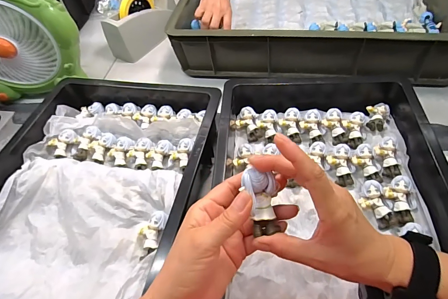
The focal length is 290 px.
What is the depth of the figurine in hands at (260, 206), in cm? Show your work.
Edges: (252, 167), (270, 235)
True size ≈ 6.6 cm
Size in the image = sqrt((270 - 252)^2 + (235 - 167)^2) = 70 px
Distance = focal length * true size / size in the image = 290 * 6.6 / 70 = 27.3 cm
